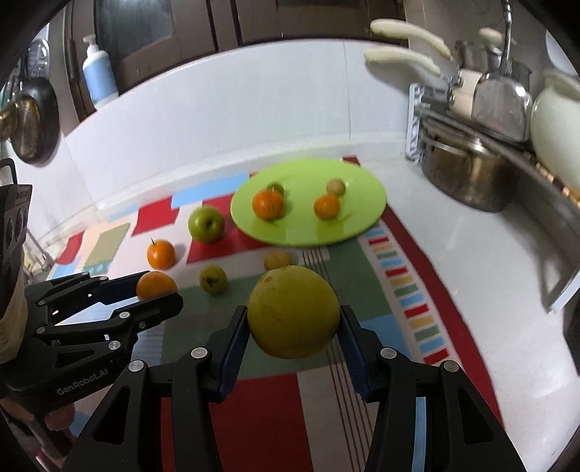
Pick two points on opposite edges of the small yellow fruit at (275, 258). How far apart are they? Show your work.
True span ≈ 2.9 cm
Endpoints: (263, 262), (291, 255)
Span in pixels = √((291 − 263)² + (262 − 255)²) = 29 px
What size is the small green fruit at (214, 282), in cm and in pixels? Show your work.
True span ≈ 3.1 cm
Endpoints: (204, 268), (222, 293)
Span in pixels = √((222 − 204)² + (293 − 268)²) = 31 px
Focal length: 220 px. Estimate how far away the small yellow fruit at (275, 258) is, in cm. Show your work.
Depth = focal length × true span ÷ span in pixels = 220 × 2.9 ÷ 29 = 22.0 cm
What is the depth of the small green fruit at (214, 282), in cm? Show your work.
Depth = focal length × true span ÷ span in pixels = 220 × 3.1 ÷ 31 = 22.0 cm
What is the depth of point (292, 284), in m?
0.10
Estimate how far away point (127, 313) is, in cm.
9.7
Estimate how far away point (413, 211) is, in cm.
28.4
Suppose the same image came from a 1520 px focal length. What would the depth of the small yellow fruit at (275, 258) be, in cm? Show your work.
Depth = focal length × true span ÷ span in pixels = 1520 × 2.9 ÷ 29 = 152.0 cm
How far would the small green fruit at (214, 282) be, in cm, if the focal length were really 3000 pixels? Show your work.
Depth = focal length × true span ÷ span in pixels = 3000 × 3.1 ÷ 31 = 300.0 cm
